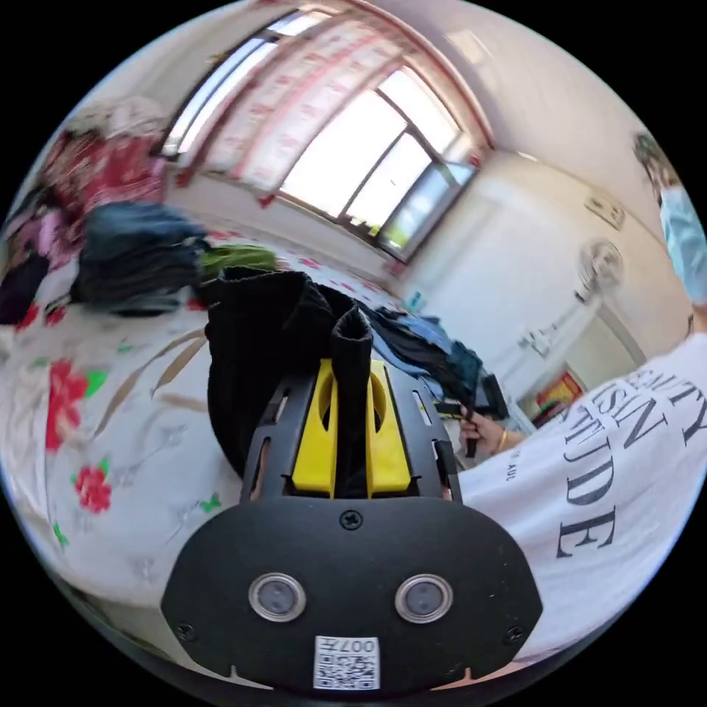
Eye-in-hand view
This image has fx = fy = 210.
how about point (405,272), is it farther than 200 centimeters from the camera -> yes
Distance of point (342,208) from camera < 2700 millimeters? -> yes
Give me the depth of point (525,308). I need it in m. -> 1.442 meters
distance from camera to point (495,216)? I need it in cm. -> 156.7 centimeters
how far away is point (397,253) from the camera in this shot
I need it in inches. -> 88.9 inches
